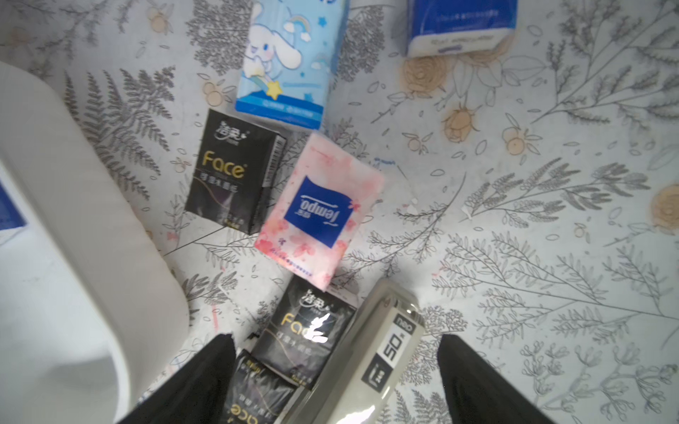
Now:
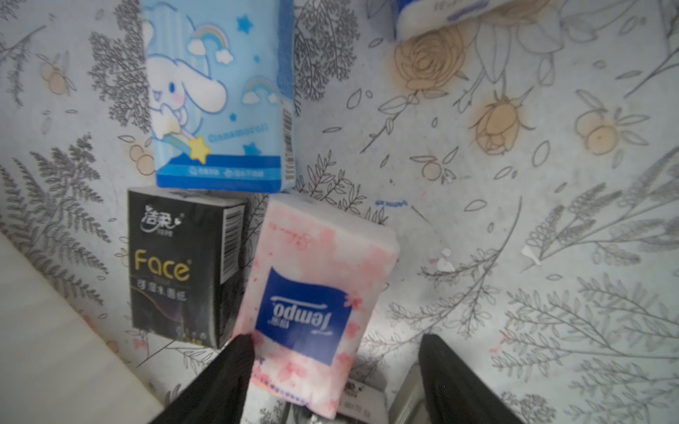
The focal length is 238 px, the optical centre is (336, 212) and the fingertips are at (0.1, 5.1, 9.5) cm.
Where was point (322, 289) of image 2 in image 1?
[337, 194]
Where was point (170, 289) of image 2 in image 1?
[226, 183]
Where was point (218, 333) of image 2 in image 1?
[251, 223]
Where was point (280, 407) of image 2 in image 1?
[276, 301]
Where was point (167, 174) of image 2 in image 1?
[245, 102]
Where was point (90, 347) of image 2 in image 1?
[132, 227]
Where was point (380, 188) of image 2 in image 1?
[379, 149]
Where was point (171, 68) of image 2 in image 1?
[268, 35]
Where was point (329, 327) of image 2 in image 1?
[336, 221]
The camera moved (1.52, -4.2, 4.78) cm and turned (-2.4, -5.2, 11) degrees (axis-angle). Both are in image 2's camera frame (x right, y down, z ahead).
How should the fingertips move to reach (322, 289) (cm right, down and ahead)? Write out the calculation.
Same point in image 1: (337, 194)
Lens distortion: small
Without the rotation = (337, 194) rotated by (2.4, 5.2, -11) degrees = (354, 182)
Disparity in y = 182 - 289 = -107 px
Pixels from centre = 182 - 212 = -30 px
Depth = (focal length · move down - pixels from centre · move ahead) / disparity = (238 · (-4.2) - (-30) · 4.78) / (-107) = (-999.6 - (-143.4)) / (-107) = -856.2 / (-107) = 8.0 cm
Right of the camera ≈ -0.5 cm
Down from the camera ≈ 2.4 cm
Offset = (right, down, depth) - fingertips = (-0.5, 2.4, 8.0) - (0.1, 5.1, 9.5) = (-0.6, -2.7, -1.5) cm
Would closing now pinch that exact spot? no
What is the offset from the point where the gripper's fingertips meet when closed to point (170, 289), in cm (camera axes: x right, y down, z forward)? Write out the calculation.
Same point in image 1: (226, 183)
Lens distortion: small, but non-square pixels can throw off triangulation
Depth by eye ≈ 10.4 cm
Right of the camera ≈ -7.3 cm
Down from the camera ≈ 3.2 cm
Offset = (right, down, depth) - fingertips = (-7.3, 3.2, 10.4) - (0.1, 5.1, 9.5) = (-7.4, -1.9, 0.9) cm
Would closing now pinch that exact spot? no
